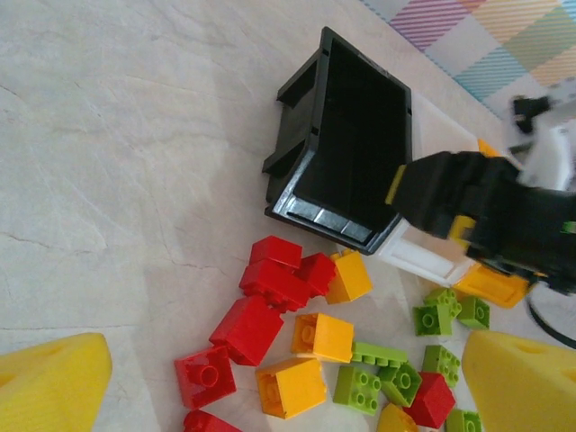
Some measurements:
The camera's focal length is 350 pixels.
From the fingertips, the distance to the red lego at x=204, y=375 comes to 6.6 inches.
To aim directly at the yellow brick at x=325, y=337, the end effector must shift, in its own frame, down.
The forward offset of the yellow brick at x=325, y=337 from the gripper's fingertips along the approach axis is 5.6 inches.
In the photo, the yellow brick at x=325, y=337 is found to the right of the gripper.
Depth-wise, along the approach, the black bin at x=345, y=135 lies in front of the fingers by 13.5 inches.
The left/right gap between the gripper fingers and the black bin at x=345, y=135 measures 2.9 inches right.
